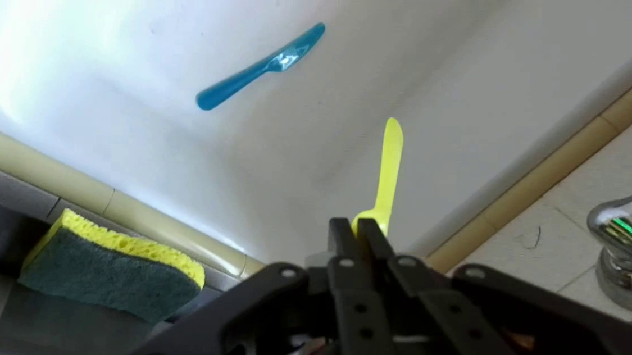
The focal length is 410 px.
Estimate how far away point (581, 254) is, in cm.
41.0
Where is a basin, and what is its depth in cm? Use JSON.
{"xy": [250, 168], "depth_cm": 55.8}
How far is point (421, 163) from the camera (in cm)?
53.1
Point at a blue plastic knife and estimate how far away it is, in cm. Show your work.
Position in the image: (262, 67)
Opposite edges: (198, 107), (322, 34)
Size in the image = √((322 − 198)² + (107 − 34)²) = 144 px
Actual size ≈ 17.0 cm
Distance from the camera = focal length × actual size / size in the image = 410 × 17.0 / 144 = 48.4 cm
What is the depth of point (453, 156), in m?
0.508
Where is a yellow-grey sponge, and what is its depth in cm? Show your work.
Position in the image: (112, 269)
Opposite edges: (37, 244), (189, 301)
Size in the image = √((189 − 37)² + (301 − 244)²) = 162 px
Actual size ≈ 11.7 cm
Distance from the camera = focal length × actual size / size in the image = 410 × 11.7 / 162 = 29.6 cm
